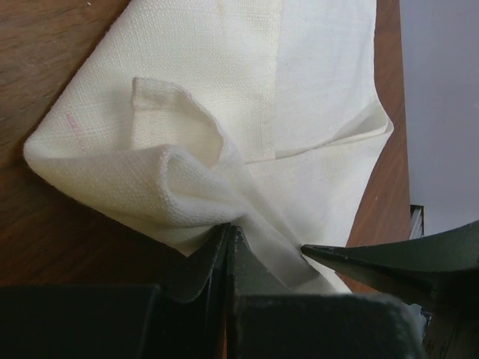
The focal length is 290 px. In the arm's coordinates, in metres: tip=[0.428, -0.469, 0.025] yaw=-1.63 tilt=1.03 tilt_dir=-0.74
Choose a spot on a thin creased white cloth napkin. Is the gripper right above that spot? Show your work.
Thin creased white cloth napkin: pixel (253, 125)
Spot straight below the gripper: (221, 228)
Error right in the image ~ 0.026 m
Error up in the image ~ 0.055 m
Image right, in the arm's axes = (cos(yaw), sin(yaw)) = (cos(-1.63), sin(-1.63)) = (-0.059, -0.998)
Image up, in the arm's axes = (-sin(yaw), cos(yaw)) = (0.998, -0.059)
Move = error right * image right + error up * image up = 0.026 * (-0.059, -0.998) + 0.055 * (0.998, -0.059) = (0.053, -0.029) m
Goal = tip + move = (0.428, -0.469) + (0.053, -0.029) = (0.481, -0.498) m
Length of the move = sqrt(0.053**2 + (-0.029)**2) = 0.060 m
Lined up (within 0.02 m)? 0.060 >= 0.02, so no
